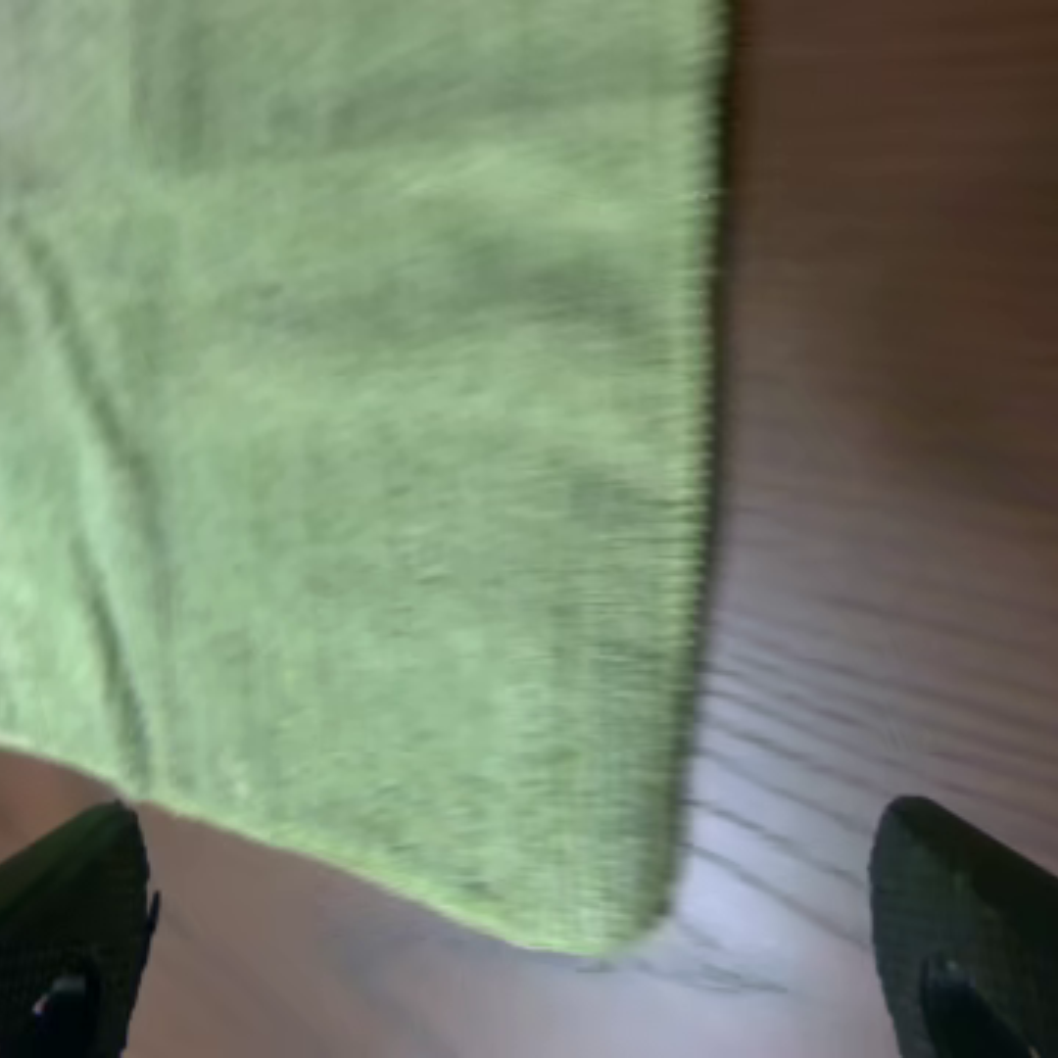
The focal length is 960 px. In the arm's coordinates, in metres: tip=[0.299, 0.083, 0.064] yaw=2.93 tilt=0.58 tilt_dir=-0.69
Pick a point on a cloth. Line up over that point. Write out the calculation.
Cloth: at (248, 260)
Spot straight below the gripper: (733, 663)
Error right in the picture: about -0.106 m
Error up in the picture: about 0.070 m
Picture right, in the arm's axes = (cos(yaw), sin(yaw)) = (cos(2.93), sin(2.93)) = (-0.978, 0.210)
Picture up, in the arm's axes = (-sin(yaw), cos(yaw)) = (-0.210, -0.978)
Move = error right * picture right + error up * picture up = -0.106 * (-0.978, 0.210) + 0.070 * (-0.210, -0.978) = (0.089, -0.091) m
New position = tip + move = (0.299, 0.083) + (0.089, -0.091) = (0.388, -0.008) m
Length of the move = sqrt(0.089^2 + (-0.091)^2) = 0.127 m
Lined up before moving (within 0.02 m)? 0.127 >= 0.02, so no
